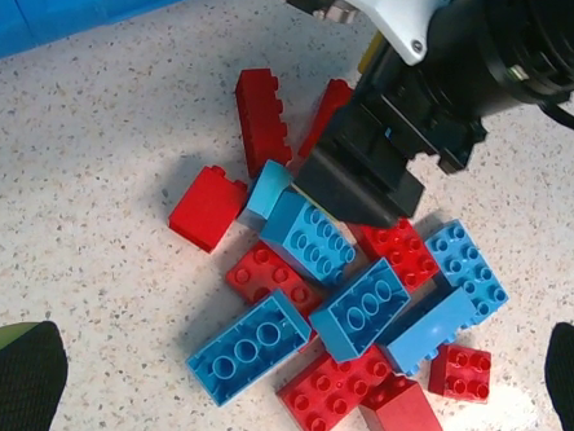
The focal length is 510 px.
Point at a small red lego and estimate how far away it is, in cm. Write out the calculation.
Pixel: (460, 370)
Endpoints: (430, 367), (489, 377)
Size in pixels = sqrt((489 - 430)^2 + (377 - 367)^2) = 60 px
True size ≈ 3.7 cm
Distance = focal length * true size / size in pixels = 510 * 3.7 / 60 = 31.4 cm
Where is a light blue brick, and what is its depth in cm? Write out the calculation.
Pixel: (270, 331)
Endpoints: (201, 384), (297, 312)
Size in pixels = sqrt((297 - 201)^2 + (384 - 312)^2) = 120 px
True size ≈ 6.7 cm
Distance = focal length * true size / size in pixels = 510 * 6.7 / 120 = 28.5 cm
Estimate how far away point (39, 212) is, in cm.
29.6
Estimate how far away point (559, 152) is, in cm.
40.1
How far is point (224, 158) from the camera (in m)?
0.333
